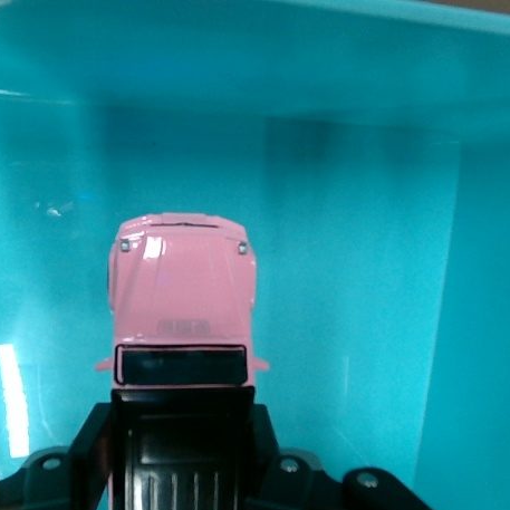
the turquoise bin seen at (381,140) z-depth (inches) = 8.6
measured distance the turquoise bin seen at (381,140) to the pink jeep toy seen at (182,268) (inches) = 5.3
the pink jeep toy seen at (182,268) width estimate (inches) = 2.0
